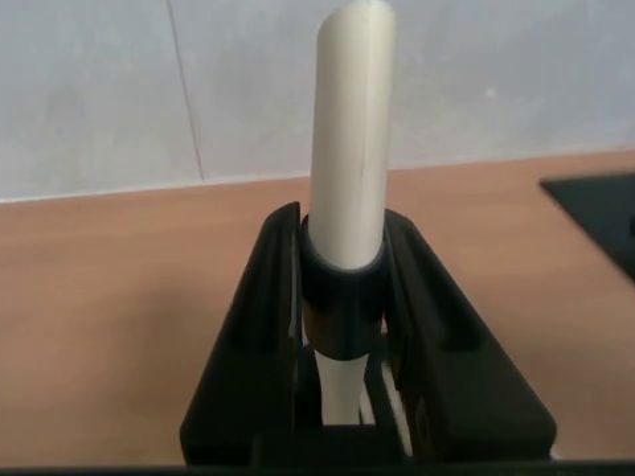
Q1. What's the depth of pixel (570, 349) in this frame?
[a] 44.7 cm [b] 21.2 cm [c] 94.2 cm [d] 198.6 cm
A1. a

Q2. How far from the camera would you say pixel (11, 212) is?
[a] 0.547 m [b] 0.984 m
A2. a

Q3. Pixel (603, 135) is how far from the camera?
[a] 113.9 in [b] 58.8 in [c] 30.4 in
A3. c

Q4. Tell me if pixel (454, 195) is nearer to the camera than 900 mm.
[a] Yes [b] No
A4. a

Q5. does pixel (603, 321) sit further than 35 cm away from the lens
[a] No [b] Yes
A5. b

